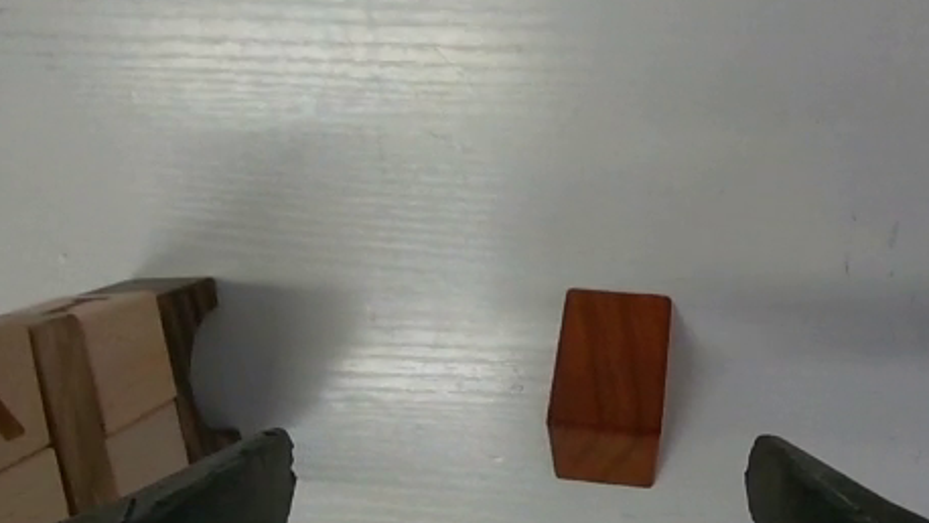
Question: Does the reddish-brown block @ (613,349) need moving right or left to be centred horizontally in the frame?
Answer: Left.

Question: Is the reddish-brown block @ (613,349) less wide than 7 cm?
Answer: Yep.

